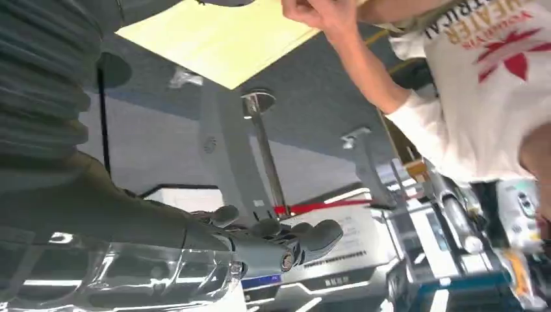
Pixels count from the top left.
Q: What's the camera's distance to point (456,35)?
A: 0.64 m
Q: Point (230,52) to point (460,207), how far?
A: 1.69 m
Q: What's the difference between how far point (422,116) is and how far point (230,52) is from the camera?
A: 0.13 m
